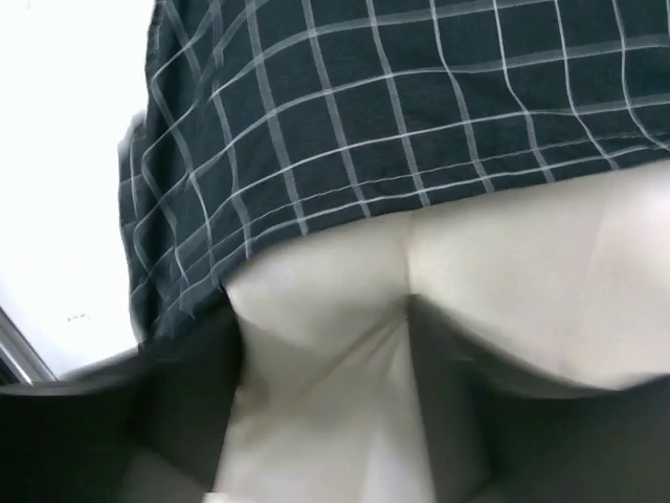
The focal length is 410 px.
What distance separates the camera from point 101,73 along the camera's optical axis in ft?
1.091

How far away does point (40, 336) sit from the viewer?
1.223 ft

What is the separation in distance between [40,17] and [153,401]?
16.66 inches

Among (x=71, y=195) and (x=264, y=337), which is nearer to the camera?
(x=264, y=337)

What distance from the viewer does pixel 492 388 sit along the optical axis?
0.211 ft

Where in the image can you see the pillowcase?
[366,106]

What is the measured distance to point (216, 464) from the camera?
0.099 metres

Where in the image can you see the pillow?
(503,272)

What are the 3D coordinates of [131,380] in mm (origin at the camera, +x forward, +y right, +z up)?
(70, -36, -23)

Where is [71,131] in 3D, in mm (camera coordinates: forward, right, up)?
(345, -232, 99)

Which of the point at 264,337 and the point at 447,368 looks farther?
the point at 264,337

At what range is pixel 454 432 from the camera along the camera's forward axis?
2.87 inches

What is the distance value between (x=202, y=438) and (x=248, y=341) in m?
0.036

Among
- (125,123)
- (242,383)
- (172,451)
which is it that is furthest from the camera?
(125,123)

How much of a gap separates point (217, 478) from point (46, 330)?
0.362 m

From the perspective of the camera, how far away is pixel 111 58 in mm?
328

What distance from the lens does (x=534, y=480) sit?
5.0cm

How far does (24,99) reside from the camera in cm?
35.8

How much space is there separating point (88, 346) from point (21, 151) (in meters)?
0.185
